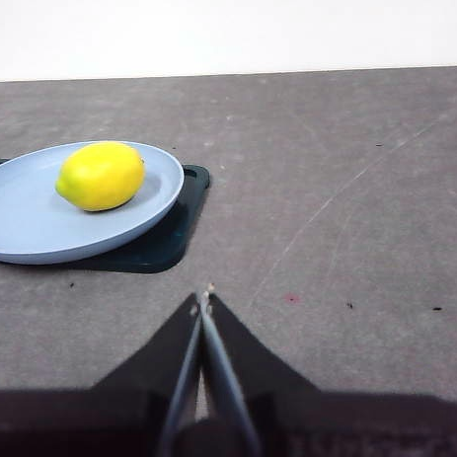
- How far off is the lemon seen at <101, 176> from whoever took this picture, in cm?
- 36.1 centimetres
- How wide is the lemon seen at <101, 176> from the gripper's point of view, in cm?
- 6.9 centimetres
